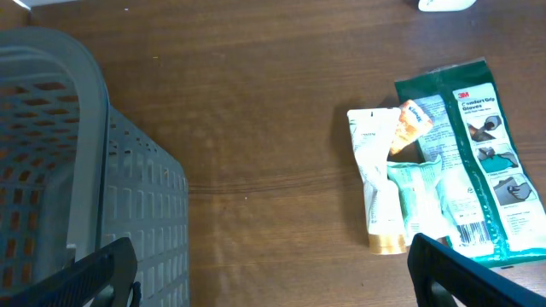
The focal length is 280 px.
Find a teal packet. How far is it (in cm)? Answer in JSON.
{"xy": [490, 199], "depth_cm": 38.7}
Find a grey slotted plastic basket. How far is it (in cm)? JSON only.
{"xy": [94, 186], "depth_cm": 16.5}
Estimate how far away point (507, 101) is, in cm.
43.5
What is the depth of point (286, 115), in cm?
46.1
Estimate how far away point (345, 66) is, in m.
0.471
